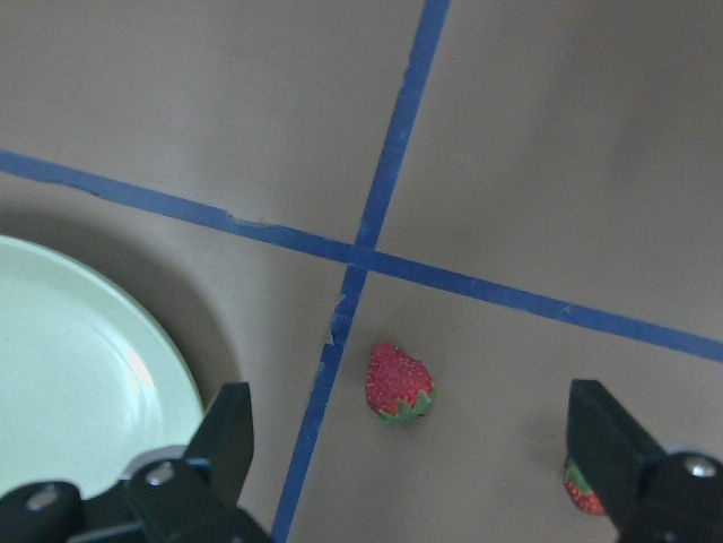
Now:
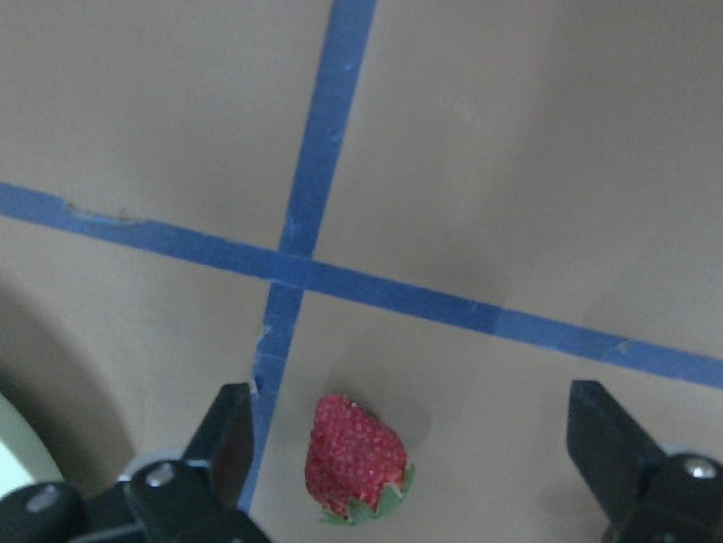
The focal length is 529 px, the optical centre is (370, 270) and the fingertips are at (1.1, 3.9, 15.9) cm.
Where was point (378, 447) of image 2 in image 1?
[413, 369]
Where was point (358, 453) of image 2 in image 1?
[402, 371]
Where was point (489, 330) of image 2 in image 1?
[483, 298]
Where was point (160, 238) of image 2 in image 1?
[283, 236]
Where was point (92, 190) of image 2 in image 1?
[245, 206]
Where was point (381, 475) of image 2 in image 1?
[417, 385]
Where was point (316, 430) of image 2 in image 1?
[373, 362]
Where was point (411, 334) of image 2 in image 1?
[434, 300]
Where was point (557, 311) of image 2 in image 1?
[525, 285]
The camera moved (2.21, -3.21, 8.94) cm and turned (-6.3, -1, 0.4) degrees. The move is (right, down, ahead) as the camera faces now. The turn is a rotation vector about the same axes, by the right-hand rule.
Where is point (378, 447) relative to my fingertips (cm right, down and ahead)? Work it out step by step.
Same point in image 1: (413, 369)
Lens distortion: small
Corrected for the turn = (413, 369) rotated by (6.3, 1, -0.4) degrees = (422, 310)
Shift in y = 310 - 447 = -137 px
Pixels from centre = 310 - 270 = 40 px
Depth = (focal length * move down - pixels from centre * move ahead) / shift = (529 * (-3.21) - 40 * 8.94) / (-137) = (-1698.09 - 357.6) / (-137) = -2055.69 / (-137) = 15.0 cm
Right of the camera = (x - centre x) * depth / focal length = (378 - 370) * 15.0 / 529 = 0.2 cm
Down from the camera = (y - centre y) * depth / focal length = (447 - 270) * 15.0 / 529 = 5.0 cm
Offset = (right, down, depth) - fingertips = (0.2, 5.0, 15.0) - (1.1, 3.9, 15.9) = (-0.9, 1.1, -0.9) cm
If I closed now, would that point be between the fingertips? yes
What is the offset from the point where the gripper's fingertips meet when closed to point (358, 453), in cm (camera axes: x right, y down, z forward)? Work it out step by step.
Same point in image 1: (402, 371)
Lens distortion: small
Corrected for the turn = (402, 371) rotated by (6.3, 1, -0.4) degrees = (411, 312)
Shift in y = 312 - 453 = -141 px
Pixels from centre = 312 - 270 = 42 px
Depth = (focal length * move down - pixels from centre * move ahead) / shift = (529 * (-3.21) - 42 * 8.94) / (-141) = (-1698.09 - 375.48) / (-141) = -2073.57 / (-141) = 14.7 cm
Right of the camera = (x - centre x) * depth / focal length = (358 - 370) * 14.7 / 529 = -0.3 cm
Down from the camera = (y - centre y) * depth / focal length = (453 - 270) * 14.7 / 529 = 5.1 cm
Offset = (right, down, depth) - fingertips = (-0.3, 5.1, 14.7) - (1.1, 3.9, 15.9) = (-1.4, 1.2, -1.2) cm
If I closed now, would that point be between the fingertips? yes
